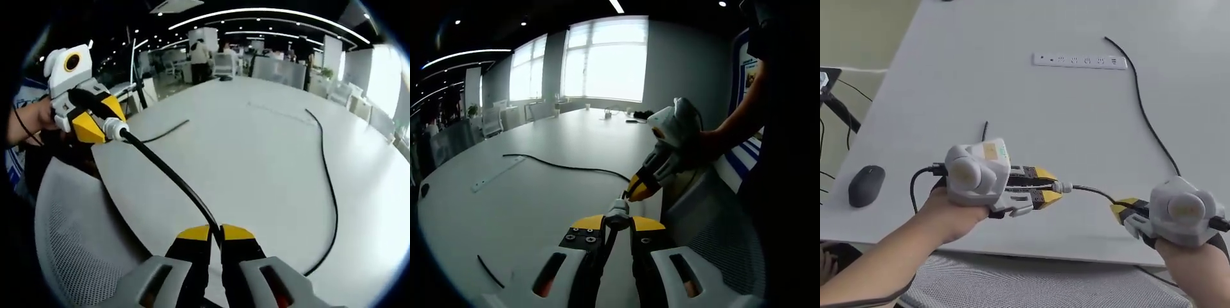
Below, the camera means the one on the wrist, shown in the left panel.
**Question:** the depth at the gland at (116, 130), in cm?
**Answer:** Approximately 10.0 centimetres.

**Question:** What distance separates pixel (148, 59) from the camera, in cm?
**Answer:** Approximately 364.0 centimetres.

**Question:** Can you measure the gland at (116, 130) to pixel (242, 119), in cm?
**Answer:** Approximately 39.4 centimetres.

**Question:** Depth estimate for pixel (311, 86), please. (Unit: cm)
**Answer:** Approximately 200.5 centimetres.

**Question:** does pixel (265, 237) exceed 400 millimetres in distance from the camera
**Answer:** Nope.

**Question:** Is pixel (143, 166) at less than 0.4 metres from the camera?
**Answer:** Yep.

